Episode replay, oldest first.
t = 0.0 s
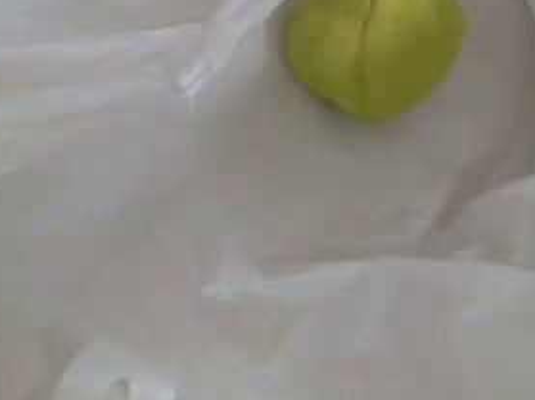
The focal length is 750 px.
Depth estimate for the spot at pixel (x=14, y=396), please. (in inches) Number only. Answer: 7.6
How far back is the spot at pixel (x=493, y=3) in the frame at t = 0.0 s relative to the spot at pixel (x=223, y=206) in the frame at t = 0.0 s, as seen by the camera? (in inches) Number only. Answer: 3.3
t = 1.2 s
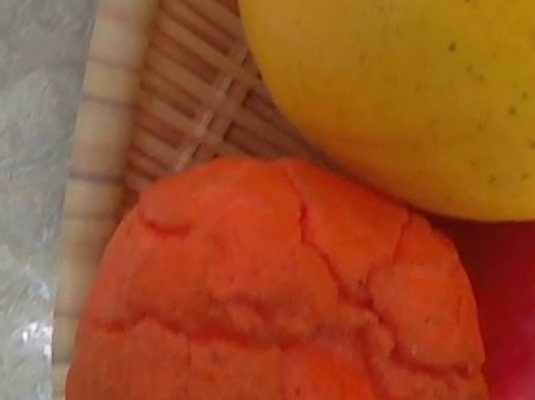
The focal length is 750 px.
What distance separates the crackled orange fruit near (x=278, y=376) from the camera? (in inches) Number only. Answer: 3.7
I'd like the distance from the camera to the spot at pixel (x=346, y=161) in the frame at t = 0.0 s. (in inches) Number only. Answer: 12.8
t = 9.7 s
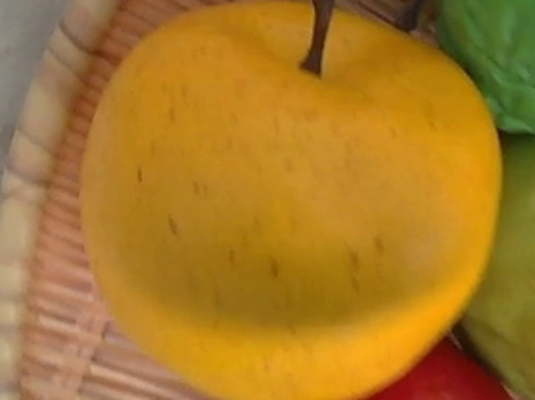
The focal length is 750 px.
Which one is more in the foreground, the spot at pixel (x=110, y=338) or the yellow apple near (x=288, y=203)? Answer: yellow apple near (x=288, y=203)
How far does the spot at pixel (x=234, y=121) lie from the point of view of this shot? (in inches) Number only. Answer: 4.4
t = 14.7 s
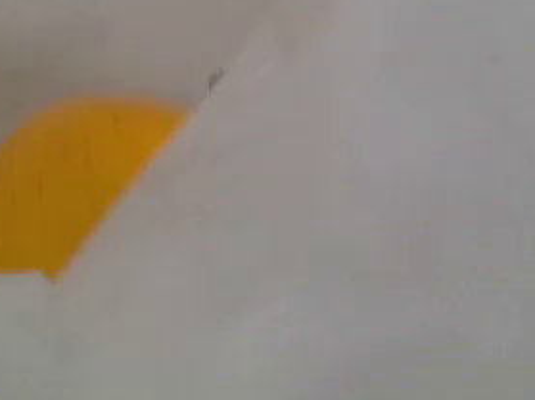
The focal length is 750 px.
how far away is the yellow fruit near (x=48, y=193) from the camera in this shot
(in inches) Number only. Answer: 7.2
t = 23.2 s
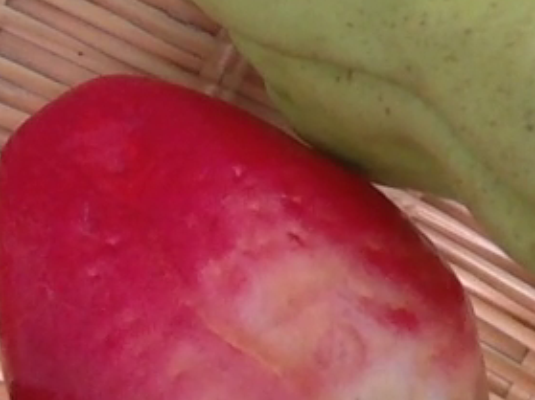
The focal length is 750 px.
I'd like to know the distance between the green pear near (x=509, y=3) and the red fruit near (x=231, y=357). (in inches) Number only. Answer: 1.8
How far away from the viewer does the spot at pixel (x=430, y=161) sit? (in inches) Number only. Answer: 3.1
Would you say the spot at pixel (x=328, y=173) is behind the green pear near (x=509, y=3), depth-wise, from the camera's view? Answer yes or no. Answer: Yes
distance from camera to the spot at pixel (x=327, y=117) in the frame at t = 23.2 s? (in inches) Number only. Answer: 3.6
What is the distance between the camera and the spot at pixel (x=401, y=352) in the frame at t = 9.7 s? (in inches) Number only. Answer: 5.0
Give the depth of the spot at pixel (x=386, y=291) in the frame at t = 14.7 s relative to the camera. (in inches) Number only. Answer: 8.5
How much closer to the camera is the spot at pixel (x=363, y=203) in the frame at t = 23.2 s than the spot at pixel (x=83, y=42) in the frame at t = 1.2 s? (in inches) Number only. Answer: 2.3
